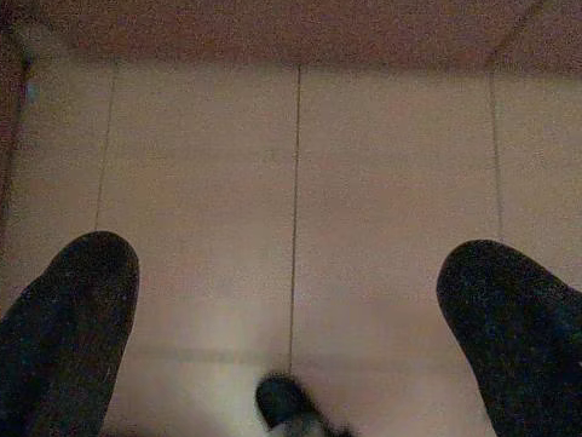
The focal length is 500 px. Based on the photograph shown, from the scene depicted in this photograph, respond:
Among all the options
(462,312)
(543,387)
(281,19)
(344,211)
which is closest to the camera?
(543,387)

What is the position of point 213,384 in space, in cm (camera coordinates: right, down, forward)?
(-10.4, 22.1, 64.3)

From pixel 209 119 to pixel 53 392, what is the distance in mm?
687

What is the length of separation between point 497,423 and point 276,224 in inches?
23.94

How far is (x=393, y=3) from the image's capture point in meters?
0.586

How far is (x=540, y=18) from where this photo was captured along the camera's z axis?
0.614 meters

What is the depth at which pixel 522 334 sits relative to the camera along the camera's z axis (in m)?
0.077

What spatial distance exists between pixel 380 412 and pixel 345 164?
34.0 centimetres

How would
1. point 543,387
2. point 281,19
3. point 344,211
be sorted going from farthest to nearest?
point 344,211 > point 281,19 > point 543,387

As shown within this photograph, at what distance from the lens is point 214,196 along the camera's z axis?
2.286 ft

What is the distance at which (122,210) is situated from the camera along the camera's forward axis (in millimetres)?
691

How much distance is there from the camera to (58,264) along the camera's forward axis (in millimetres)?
81

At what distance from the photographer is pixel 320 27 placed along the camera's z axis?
2.085 ft

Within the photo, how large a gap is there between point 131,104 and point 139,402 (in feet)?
1.409

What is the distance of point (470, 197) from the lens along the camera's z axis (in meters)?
0.708

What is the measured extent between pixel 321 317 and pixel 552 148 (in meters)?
0.412

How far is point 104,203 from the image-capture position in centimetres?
69.3

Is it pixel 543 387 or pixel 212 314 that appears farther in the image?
pixel 212 314

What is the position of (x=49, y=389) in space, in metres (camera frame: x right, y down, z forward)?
(-0.031, 0.022, 0.061)

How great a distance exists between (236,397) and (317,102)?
43.3 centimetres

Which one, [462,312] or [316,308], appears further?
[316,308]

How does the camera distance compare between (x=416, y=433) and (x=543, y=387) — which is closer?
(x=543, y=387)

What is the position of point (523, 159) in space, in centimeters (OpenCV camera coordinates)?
(33.2, -8.5, 72.2)
